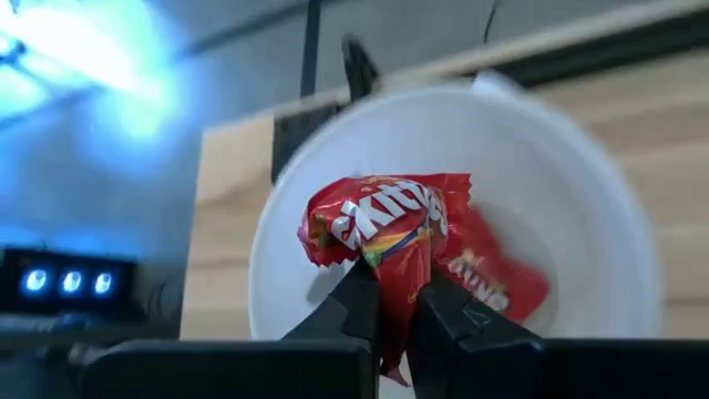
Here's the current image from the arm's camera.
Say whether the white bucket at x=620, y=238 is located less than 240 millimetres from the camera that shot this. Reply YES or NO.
YES
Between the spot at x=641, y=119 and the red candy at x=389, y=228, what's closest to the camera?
the red candy at x=389, y=228
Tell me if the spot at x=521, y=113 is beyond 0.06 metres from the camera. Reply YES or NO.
YES
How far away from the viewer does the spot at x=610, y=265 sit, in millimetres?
122 millimetres
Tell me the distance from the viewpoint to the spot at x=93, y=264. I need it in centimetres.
134.6 centimetres
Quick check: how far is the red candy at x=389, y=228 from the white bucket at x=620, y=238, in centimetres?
8.5 centimetres
